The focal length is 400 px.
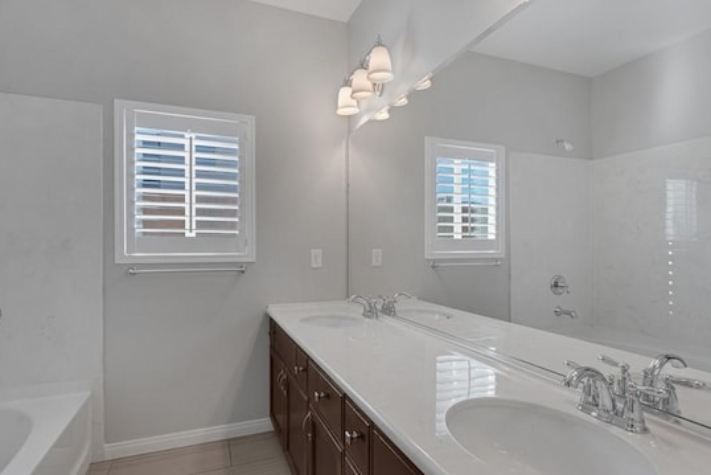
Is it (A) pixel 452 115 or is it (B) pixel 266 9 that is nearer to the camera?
(A) pixel 452 115

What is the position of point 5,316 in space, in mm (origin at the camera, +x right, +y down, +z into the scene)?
(-1879, 427, 2180)

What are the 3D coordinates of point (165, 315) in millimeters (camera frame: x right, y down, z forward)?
(-1164, 480, 2474)

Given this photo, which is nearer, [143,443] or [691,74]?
[691,74]

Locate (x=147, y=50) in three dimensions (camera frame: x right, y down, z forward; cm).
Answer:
(-127, -113, 246)

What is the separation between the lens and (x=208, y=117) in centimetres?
257

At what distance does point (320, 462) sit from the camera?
5.10ft

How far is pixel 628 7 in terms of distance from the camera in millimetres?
1000

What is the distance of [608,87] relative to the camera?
1049mm

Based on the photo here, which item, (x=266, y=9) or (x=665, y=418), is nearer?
(x=665, y=418)

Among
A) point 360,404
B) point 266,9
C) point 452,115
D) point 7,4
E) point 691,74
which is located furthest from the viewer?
point 266,9

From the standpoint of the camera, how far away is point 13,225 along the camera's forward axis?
2.19 metres

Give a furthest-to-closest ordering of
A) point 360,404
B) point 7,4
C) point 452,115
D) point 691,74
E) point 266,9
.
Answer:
1. point 266,9
2. point 7,4
3. point 452,115
4. point 360,404
5. point 691,74

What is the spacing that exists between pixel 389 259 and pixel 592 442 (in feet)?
4.78

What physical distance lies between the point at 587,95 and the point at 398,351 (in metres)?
1.11

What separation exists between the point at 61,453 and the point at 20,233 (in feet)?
3.83

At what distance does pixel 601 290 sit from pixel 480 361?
0.53m

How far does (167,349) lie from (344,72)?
7.39 feet

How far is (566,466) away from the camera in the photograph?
0.94 meters

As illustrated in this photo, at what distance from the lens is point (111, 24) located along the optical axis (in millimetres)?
2393

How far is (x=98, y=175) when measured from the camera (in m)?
2.33

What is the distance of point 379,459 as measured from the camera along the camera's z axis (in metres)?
1.04

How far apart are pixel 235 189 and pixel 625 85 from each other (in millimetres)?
2180
